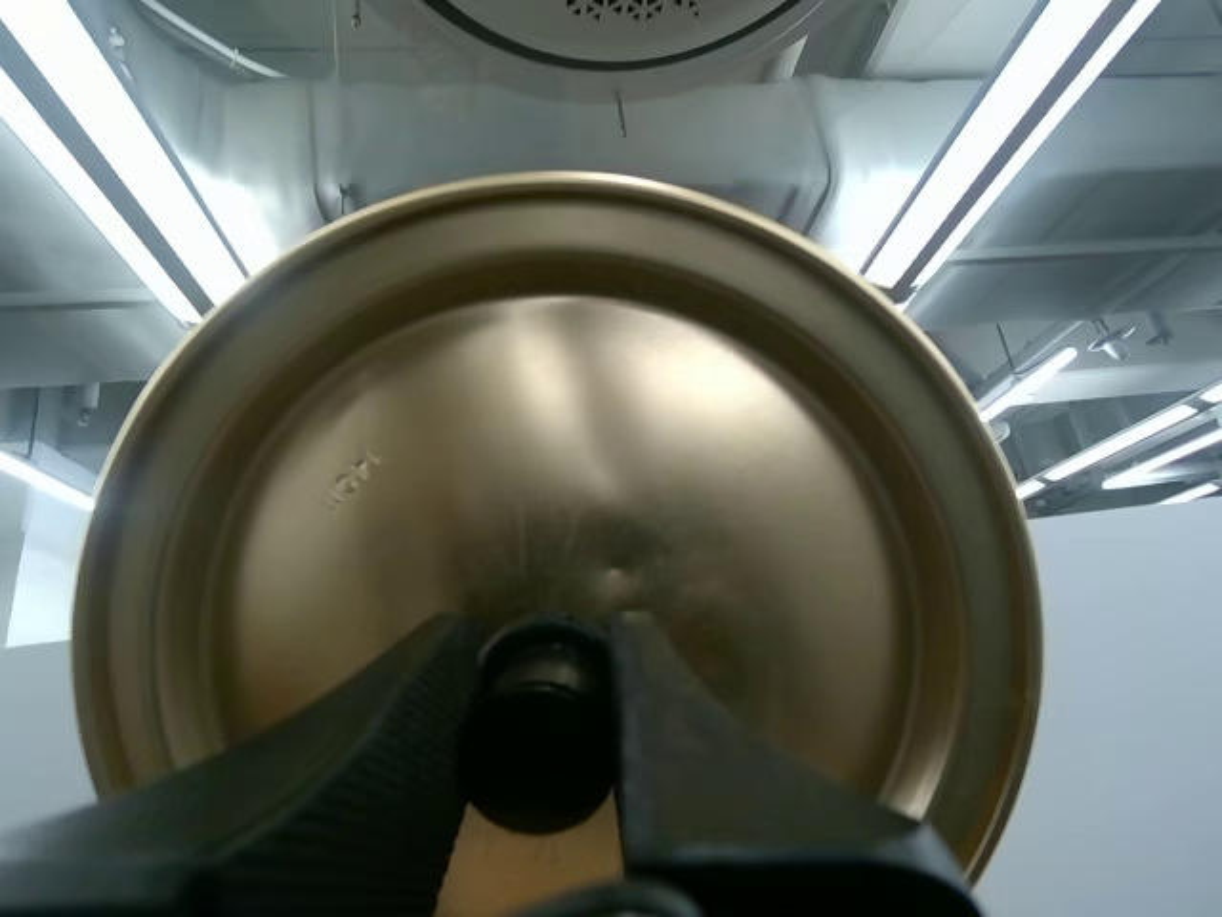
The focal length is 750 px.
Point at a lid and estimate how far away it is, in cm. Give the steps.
Location: (583, 396)
Opposite edges: (110, 461), (1027, 546)
Size in pixels = sqrt((1027 - 110)**2 + (546 - 461)**2) = 921 px
True size ~ 16.9 cm
Depth = focal length * true size / size in pixels = 750 * 16.9 / 921 = 13.8 cm
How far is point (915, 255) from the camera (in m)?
2.01
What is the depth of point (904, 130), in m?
2.00
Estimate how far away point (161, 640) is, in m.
0.14
